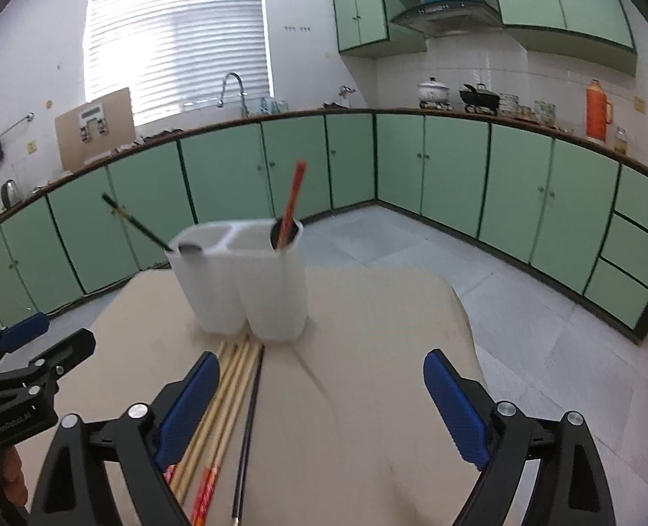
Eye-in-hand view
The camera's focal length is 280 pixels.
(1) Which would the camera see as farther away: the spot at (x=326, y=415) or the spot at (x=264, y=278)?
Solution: The spot at (x=264, y=278).
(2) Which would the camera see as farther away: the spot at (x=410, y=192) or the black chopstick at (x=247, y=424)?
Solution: The spot at (x=410, y=192).
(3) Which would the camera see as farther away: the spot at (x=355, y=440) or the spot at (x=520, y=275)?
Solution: The spot at (x=520, y=275).
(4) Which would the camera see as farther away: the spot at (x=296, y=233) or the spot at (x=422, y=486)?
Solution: The spot at (x=296, y=233).
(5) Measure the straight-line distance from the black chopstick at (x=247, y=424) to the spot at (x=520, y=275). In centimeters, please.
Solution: About 149.0 centimeters.
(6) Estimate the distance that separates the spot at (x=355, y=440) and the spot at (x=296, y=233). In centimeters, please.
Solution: About 20.3 centimeters.
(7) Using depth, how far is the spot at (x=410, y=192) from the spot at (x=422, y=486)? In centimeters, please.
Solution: About 185.6 centimeters.
